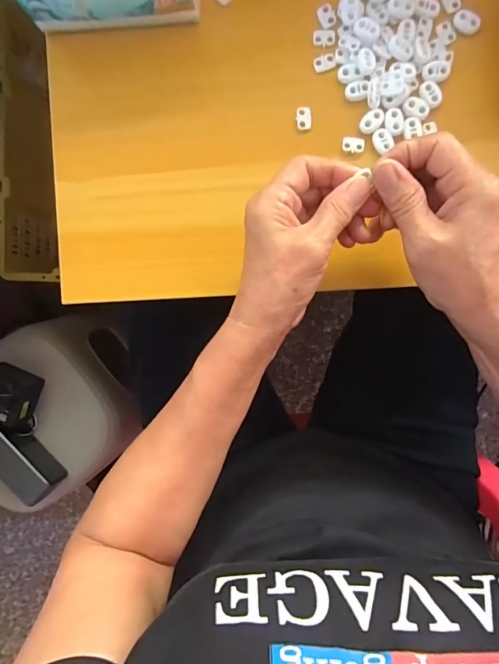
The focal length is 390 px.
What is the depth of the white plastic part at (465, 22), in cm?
32.6
